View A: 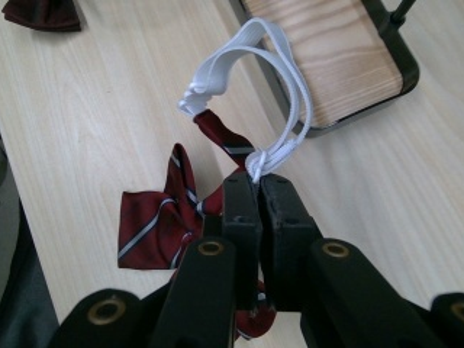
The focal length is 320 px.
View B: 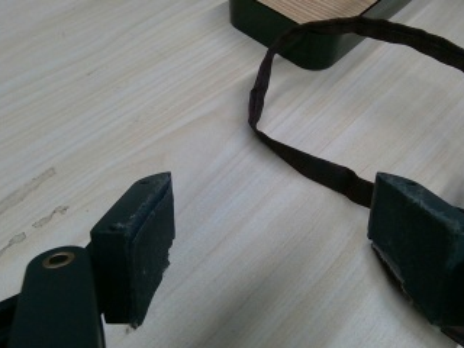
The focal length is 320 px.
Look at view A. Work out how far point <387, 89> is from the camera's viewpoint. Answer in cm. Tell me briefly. Looks like 25.1 cm.
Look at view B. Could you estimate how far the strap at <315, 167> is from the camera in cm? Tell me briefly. Estimated at 17.4 cm.
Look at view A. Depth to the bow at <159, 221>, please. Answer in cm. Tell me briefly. Approximately 24.0 cm.
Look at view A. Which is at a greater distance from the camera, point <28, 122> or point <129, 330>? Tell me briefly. I think point <28, 122>.
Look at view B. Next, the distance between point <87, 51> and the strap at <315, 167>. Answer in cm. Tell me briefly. It comes to 18.7 cm.
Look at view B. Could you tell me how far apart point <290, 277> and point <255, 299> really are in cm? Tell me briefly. About 2.0 cm, straight-line.
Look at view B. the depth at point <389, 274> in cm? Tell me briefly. The depth is 14.9 cm.
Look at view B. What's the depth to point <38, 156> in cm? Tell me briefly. Its depth is about 19.0 cm.
